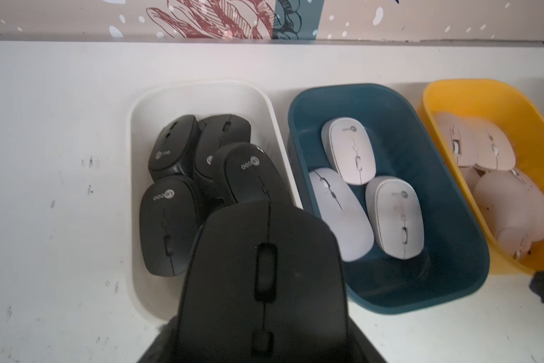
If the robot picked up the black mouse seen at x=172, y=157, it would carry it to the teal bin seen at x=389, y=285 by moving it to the right in the frame.
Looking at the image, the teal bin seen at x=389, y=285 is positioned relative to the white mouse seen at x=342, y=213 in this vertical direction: down.
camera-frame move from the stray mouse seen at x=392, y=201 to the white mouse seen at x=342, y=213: 6 cm left, 1 cm down and 1 cm back
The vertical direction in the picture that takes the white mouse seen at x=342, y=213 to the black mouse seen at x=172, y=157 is up.
